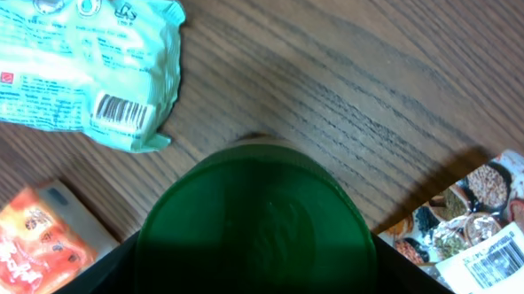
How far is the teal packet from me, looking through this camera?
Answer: 13.1 cm
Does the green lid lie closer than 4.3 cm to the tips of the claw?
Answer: Yes
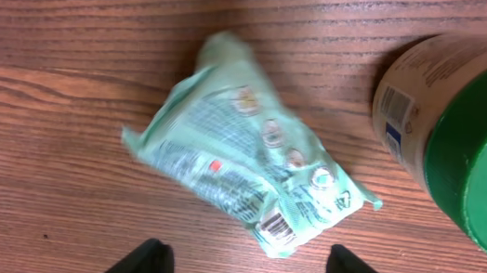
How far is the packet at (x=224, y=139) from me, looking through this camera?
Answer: 12.8 cm
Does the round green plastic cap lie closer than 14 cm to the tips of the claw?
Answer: Yes
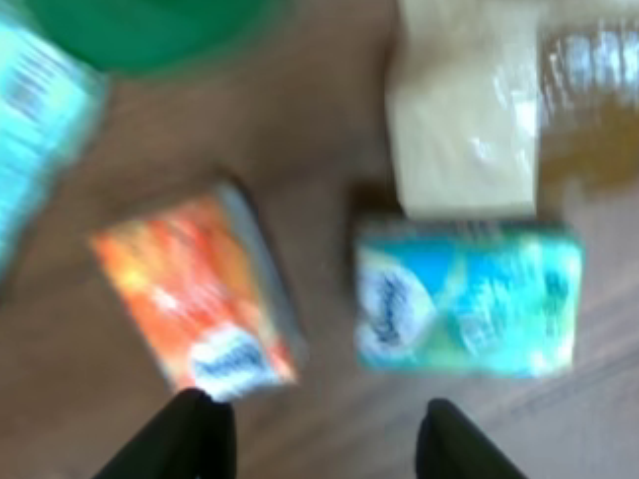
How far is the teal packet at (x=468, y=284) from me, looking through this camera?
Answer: 21.4 cm
